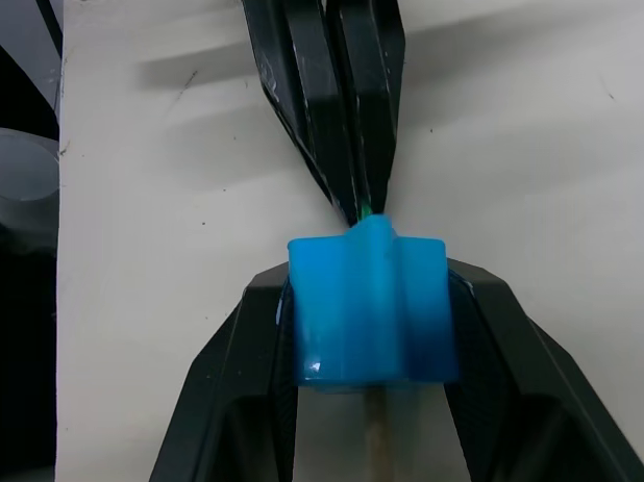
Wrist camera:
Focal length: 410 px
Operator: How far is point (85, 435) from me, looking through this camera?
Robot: Point (85, 435) sits about 0.090 m away.
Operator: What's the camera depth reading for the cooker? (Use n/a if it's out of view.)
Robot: n/a
